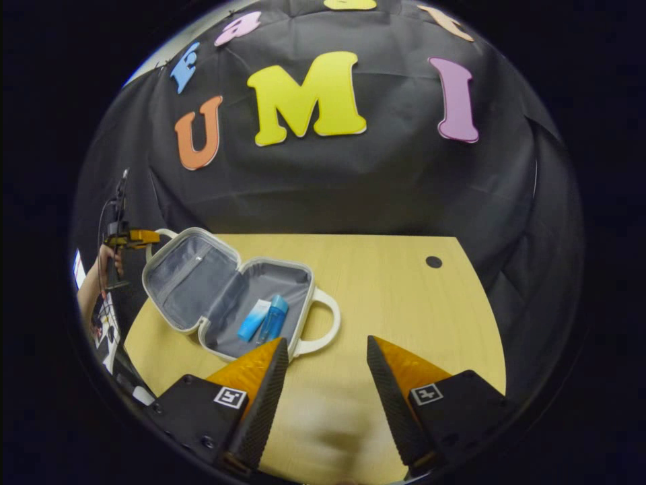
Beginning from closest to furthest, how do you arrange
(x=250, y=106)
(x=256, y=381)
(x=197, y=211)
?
(x=256, y=381) < (x=250, y=106) < (x=197, y=211)

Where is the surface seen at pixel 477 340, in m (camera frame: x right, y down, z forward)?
(0.340, 0.246, 0.323)

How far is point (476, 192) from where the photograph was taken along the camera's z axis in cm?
53.0

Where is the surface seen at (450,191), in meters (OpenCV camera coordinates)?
(0.395, -0.182, 0.552)

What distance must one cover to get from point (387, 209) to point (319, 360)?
52.8 cm

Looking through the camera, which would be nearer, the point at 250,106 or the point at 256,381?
the point at 256,381

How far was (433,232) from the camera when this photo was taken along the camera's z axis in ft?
2.187

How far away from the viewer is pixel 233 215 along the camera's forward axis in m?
0.804

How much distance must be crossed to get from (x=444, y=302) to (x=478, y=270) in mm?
493

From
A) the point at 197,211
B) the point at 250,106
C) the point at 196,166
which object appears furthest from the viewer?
the point at 197,211

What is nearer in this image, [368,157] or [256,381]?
[256,381]

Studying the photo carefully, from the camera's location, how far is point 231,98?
1.672 feet

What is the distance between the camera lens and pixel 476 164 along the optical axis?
47.0 centimetres

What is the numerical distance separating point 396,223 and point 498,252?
506mm

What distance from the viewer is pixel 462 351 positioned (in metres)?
0.314

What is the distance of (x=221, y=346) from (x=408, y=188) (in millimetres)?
696

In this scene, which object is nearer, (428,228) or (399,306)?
(399,306)

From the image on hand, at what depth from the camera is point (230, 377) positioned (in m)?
0.084

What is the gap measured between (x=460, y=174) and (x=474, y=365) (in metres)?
0.580

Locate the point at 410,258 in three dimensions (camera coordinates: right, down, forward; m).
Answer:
(0.265, 0.054, 0.597)

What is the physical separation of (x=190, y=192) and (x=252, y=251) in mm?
449

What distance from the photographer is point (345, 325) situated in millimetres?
429

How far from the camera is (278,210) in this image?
0.740m
